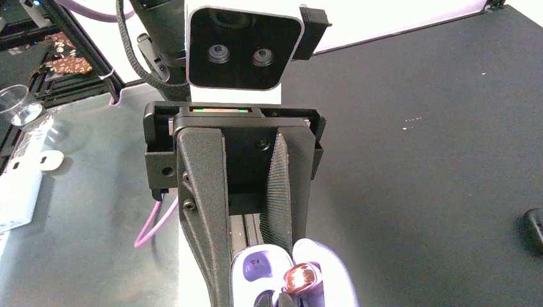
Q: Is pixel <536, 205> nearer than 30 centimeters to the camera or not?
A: no
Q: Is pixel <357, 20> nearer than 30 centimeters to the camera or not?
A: no
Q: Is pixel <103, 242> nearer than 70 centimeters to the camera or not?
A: yes
